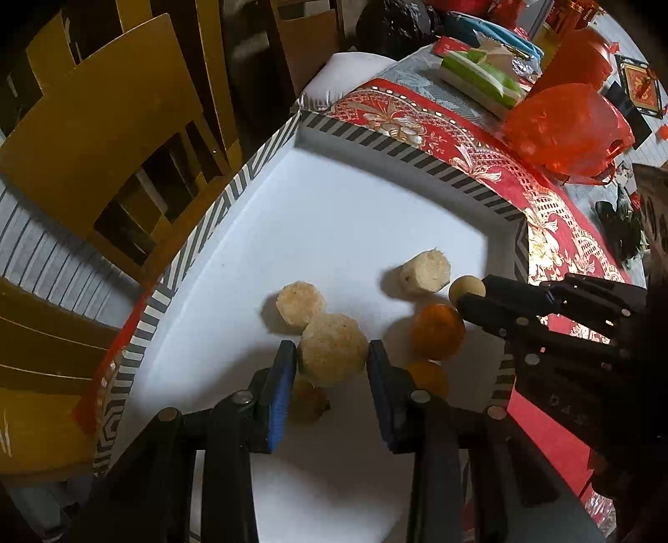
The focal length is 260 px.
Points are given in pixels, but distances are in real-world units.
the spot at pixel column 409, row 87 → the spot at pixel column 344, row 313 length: 368 mm
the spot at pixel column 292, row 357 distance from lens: 108 mm
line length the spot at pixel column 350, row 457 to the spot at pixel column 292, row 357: 88 mm
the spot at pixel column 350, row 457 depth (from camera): 135 mm
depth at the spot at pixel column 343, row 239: 186 mm
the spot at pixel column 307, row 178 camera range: 202 mm
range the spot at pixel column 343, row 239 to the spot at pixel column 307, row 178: 65 mm
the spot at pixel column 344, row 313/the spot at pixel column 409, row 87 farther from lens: The spot at pixel column 409, row 87
